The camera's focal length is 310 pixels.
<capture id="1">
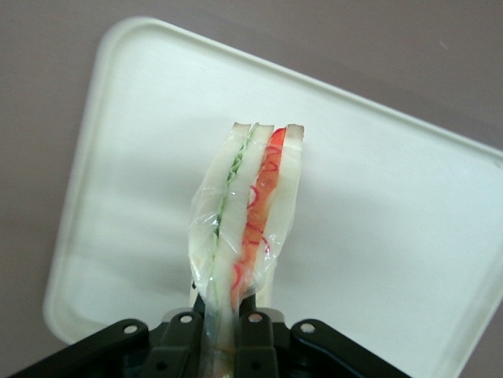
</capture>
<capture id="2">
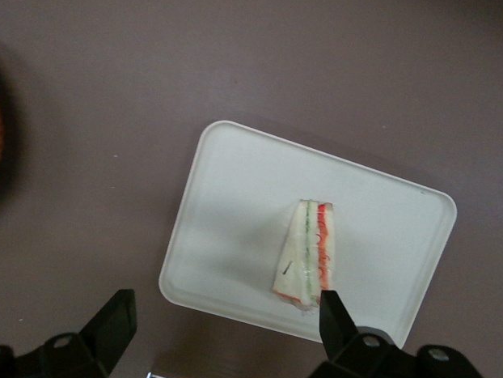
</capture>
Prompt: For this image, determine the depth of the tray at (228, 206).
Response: 436 mm

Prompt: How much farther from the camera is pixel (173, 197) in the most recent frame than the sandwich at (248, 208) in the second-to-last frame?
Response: 295 mm

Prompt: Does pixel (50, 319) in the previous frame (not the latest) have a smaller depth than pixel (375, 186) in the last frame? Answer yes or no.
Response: yes

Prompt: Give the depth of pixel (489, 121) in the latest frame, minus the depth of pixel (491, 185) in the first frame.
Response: 172 mm

